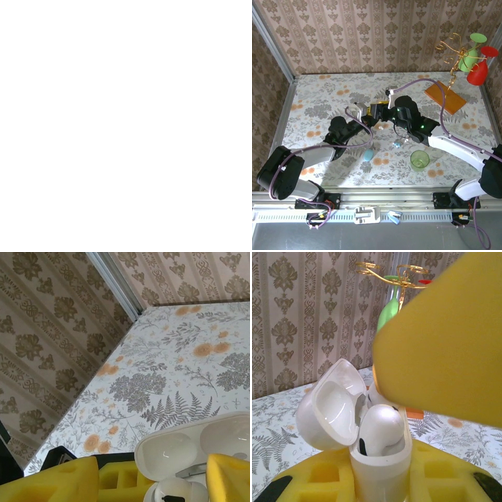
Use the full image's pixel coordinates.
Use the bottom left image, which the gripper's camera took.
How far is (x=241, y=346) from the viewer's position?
1.494 feet

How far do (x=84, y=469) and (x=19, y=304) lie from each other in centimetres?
61.2

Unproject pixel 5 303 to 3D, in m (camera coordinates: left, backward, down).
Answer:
(0.274, -0.588, -0.169)

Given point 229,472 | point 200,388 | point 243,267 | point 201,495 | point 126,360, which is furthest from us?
point 126,360

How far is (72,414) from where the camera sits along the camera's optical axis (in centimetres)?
62.2

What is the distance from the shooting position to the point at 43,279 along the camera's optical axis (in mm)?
633

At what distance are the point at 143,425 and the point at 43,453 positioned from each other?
266mm

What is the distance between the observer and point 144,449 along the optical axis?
0.11m

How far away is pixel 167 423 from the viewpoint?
443mm

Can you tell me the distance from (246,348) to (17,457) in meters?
0.61

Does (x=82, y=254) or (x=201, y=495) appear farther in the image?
(x=82, y=254)

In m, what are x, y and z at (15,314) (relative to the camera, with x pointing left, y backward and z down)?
(0.258, -0.606, -0.148)

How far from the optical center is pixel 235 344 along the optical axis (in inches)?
18.43

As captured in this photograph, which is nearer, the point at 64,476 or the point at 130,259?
the point at 64,476

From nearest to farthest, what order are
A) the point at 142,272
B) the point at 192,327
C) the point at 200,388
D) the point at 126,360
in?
1. the point at 200,388
2. the point at 192,327
3. the point at 126,360
4. the point at 142,272

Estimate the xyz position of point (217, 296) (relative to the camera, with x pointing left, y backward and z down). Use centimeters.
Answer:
(-23.4, -59.2, -20.5)

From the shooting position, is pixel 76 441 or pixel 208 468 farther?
pixel 76 441

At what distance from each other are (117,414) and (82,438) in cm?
9.6

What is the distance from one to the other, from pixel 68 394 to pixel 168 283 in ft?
1.39

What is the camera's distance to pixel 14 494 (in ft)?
0.23

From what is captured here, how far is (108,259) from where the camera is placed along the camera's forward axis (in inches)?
27.81

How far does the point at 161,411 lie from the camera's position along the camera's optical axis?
1.531 ft

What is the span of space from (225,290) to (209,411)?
0.33 m
